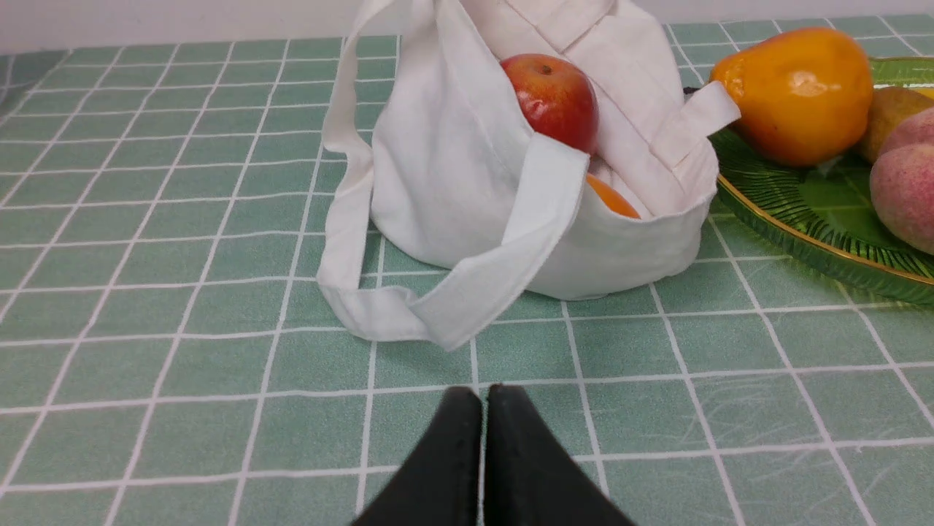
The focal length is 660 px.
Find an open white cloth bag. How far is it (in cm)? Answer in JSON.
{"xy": [452, 174], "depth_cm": 29.7}
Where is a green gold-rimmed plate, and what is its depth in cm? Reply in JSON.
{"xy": [817, 220], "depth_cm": 37.5}
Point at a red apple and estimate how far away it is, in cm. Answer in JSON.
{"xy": [553, 99], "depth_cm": 34.3}
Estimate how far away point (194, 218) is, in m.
0.387
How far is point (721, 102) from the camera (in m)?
0.357
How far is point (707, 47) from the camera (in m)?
0.548
